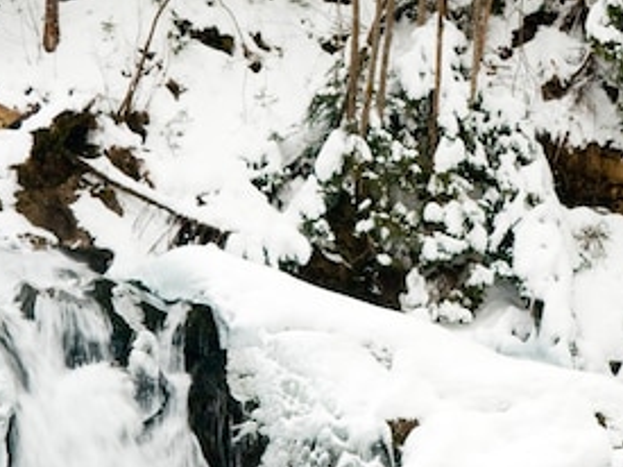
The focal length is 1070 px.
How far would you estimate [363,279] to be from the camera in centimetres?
1379

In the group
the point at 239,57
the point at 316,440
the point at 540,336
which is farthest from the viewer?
the point at 239,57

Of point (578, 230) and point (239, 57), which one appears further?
point (239, 57)

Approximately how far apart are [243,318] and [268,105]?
22.4 ft

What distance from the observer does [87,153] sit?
1464cm

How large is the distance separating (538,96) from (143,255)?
6309 millimetres

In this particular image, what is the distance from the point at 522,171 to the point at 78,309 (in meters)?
6.39

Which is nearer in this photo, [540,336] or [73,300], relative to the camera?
[73,300]

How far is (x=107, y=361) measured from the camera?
394 inches

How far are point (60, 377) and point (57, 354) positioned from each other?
0.30m

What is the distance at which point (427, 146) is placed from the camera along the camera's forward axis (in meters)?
14.5

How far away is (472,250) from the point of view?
13.6 metres

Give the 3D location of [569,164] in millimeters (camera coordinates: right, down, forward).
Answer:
(3692, -1002, 15175)

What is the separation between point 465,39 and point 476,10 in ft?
2.19

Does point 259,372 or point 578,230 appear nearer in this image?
point 259,372

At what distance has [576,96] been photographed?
1577 cm

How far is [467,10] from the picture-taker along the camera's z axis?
1834cm

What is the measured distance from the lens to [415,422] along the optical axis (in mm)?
8946

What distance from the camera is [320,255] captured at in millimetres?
13682

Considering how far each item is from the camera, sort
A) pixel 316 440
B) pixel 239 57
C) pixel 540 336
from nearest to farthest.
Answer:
pixel 316 440
pixel 540 336
pixel 239 57

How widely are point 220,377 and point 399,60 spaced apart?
21.8ft

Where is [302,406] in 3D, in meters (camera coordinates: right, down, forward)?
(-0.08, 1.50, 9.30)

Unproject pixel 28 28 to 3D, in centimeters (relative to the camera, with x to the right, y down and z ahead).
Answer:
(-410, -298, 1679)
